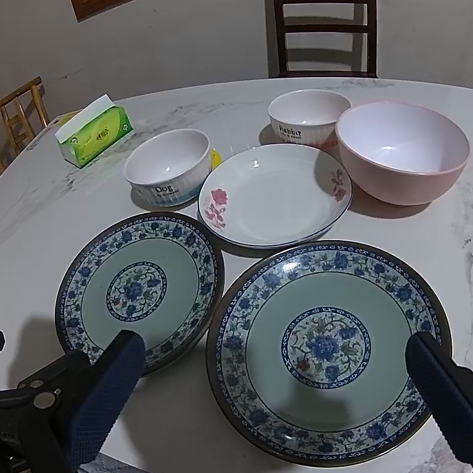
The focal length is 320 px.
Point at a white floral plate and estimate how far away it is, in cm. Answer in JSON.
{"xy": [275, 196], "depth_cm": 37.9}
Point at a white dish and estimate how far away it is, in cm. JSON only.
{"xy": [174, 163], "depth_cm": 41.4}
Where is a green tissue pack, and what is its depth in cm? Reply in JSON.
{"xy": [102, 123], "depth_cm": 50.1}
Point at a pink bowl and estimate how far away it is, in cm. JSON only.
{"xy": [404, 154], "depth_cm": 38.2}
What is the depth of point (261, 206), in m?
0.37
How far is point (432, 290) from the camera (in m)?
0.25
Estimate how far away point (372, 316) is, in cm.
25.8
